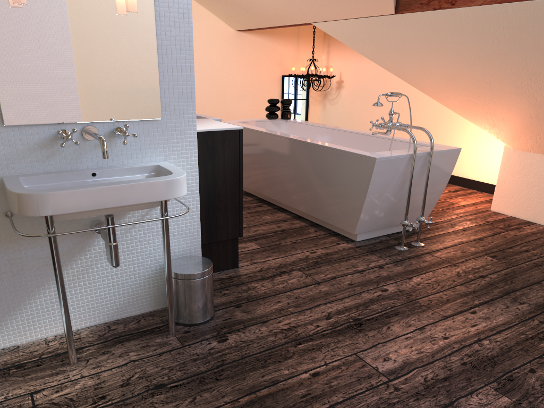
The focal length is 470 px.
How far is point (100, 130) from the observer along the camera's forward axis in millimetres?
1935

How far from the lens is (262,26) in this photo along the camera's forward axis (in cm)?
522

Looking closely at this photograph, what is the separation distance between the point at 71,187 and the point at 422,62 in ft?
10.4

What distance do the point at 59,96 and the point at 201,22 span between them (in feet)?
13.6

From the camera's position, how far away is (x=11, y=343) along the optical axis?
6.71ft

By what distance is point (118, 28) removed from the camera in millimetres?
1848

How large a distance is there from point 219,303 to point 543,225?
9.18ft

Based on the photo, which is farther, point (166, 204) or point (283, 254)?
point (283, 254)

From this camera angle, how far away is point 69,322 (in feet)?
5.94

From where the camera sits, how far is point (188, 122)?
213cm

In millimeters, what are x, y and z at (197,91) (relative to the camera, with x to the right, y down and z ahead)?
(-906, -1592, 5713)

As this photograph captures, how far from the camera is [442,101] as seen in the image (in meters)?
4.04

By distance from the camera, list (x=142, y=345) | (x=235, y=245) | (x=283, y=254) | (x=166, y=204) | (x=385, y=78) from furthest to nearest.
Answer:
(x=385, y=78)
(x=283, y=254)
(x=235, y=245)
(x=142, y=345)
(x=166, y=204)

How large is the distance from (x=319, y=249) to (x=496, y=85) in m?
1.82

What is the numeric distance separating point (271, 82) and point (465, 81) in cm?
306

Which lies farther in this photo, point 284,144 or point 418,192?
point 284,144

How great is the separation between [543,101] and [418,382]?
2430mm

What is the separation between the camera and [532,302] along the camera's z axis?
8.25 feet

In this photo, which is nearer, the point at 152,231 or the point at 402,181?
the point at 152,231

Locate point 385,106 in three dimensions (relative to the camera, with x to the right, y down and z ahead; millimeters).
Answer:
(1376, -1405, 5685)

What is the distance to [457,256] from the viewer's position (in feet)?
10.2

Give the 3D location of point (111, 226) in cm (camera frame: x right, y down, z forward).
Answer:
(-59, 1, 173)

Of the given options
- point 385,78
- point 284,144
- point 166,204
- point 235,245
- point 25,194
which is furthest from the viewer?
point 385,78
